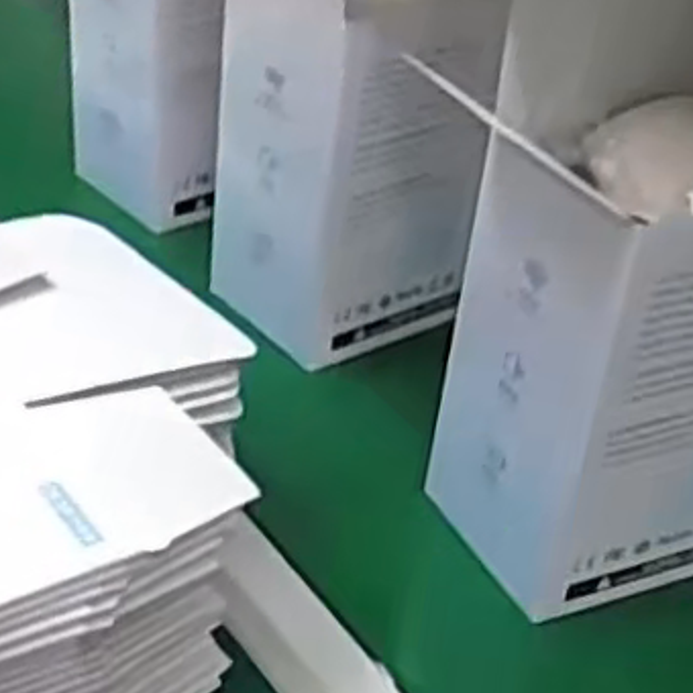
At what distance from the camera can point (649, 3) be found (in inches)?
19.66

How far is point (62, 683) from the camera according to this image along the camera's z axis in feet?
1.276

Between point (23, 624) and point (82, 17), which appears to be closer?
point (23, 624)

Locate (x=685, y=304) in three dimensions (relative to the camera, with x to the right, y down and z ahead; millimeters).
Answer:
(119, -14, 452)

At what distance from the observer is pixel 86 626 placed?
1.257ft

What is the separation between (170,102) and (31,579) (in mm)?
408

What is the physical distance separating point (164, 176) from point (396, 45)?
198 mm

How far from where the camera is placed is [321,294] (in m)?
0.634

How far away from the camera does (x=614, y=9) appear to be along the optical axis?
0.494 meters

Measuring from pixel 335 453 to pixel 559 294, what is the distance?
0.822 feet

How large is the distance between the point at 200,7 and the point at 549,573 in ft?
1.193

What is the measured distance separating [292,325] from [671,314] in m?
0.251

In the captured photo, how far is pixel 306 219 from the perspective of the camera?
0.622 metres

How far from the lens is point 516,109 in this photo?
0.488m

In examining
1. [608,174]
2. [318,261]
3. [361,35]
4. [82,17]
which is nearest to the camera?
[608,174]

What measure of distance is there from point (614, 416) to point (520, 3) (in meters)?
0.153

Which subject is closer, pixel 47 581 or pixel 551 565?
pixel 47 581

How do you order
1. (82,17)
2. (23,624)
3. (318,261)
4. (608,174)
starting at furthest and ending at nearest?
(82,17)
(318,261)
(608,174)
(23,624)

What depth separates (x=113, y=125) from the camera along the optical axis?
757 mm

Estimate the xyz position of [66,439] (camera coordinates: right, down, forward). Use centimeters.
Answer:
(-9.8, 3.2, 43.4)

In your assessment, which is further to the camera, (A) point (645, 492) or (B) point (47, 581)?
(A) point (645, 492)

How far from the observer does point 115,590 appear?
1.274 ft

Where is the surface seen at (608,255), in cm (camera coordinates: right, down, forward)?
(8.8, -3.0, 43.5)
